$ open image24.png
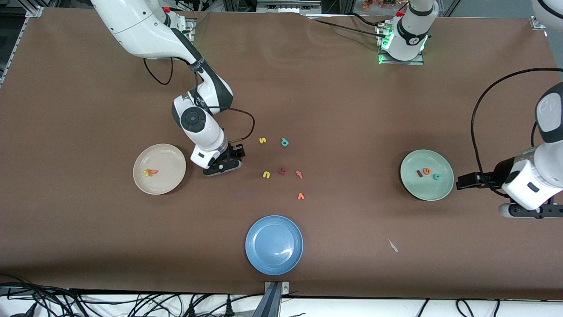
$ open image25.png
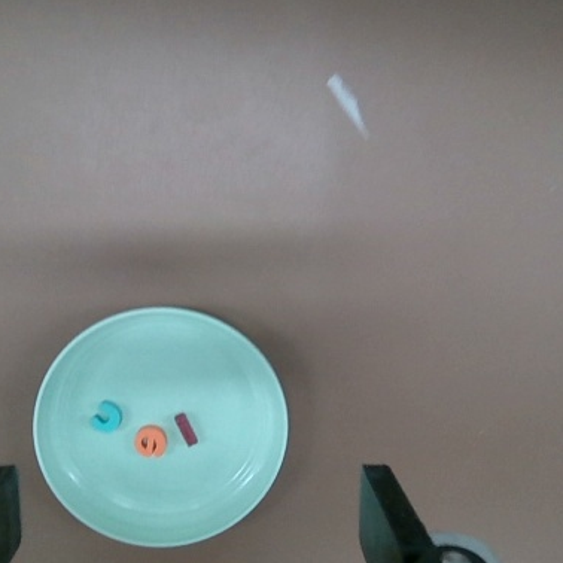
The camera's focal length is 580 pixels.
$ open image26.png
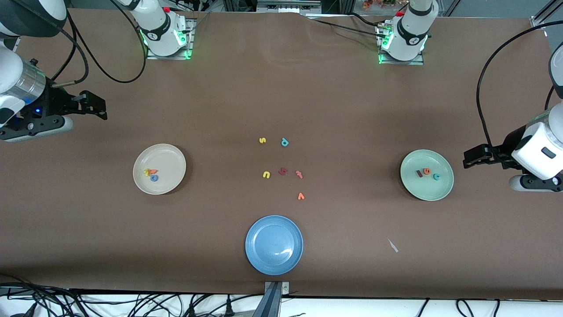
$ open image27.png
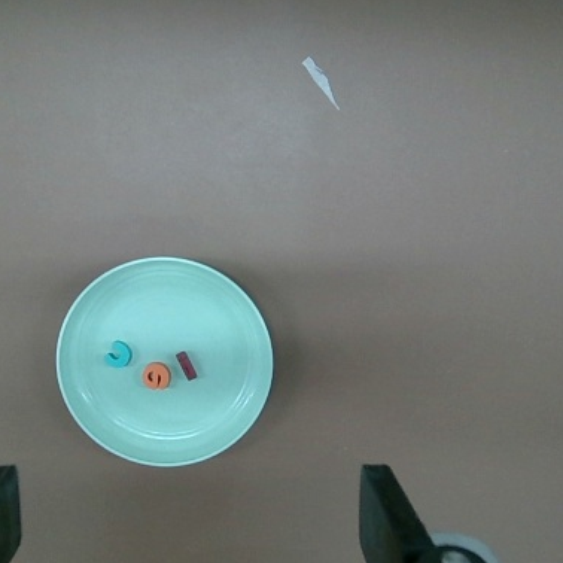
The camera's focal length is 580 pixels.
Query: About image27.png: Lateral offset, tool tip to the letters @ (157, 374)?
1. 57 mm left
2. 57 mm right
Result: 1. 57 mm left
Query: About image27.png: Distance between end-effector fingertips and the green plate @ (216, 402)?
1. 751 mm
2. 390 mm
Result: 2. 390 mm
